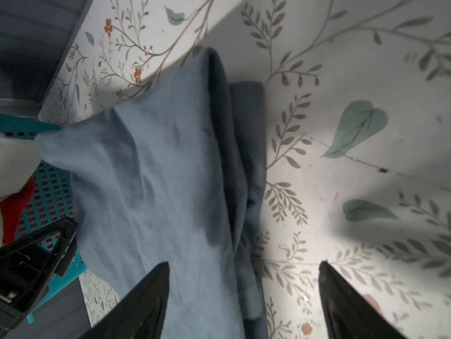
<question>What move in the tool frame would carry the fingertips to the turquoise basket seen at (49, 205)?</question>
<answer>left by 351 mm, down by 129 mm, forward by 220 mm</answer>
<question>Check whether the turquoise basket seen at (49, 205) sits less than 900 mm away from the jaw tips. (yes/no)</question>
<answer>yes</answer>
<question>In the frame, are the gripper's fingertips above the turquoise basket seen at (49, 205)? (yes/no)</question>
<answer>no</answer>
